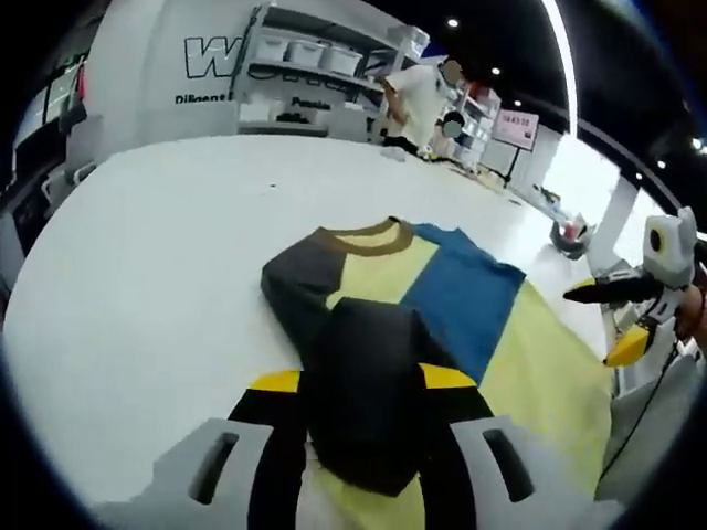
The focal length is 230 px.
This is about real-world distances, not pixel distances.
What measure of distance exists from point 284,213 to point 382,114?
98.25 inches

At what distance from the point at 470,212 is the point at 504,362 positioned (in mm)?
453

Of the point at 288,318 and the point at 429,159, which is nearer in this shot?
the point at 288,318

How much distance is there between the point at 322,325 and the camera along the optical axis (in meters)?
0.14

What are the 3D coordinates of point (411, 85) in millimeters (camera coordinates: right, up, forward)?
(307, 1059, 1062)

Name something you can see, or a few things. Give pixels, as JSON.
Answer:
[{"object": "table", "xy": [144, 298]}]

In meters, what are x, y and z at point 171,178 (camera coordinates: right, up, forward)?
(-0.340, 0.157, 0.302)

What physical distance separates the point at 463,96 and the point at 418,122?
8.198ft

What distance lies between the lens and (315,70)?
1462mm

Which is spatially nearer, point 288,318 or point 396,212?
point 288,318

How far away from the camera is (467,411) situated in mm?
64

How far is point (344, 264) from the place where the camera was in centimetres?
22.1

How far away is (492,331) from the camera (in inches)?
7.89

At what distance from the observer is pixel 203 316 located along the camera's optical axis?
139 millimetres

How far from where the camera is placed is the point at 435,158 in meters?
1.15

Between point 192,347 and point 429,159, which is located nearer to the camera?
point 192,347

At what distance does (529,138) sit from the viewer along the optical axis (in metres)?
1.34

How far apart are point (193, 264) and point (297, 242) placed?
4.20 inches
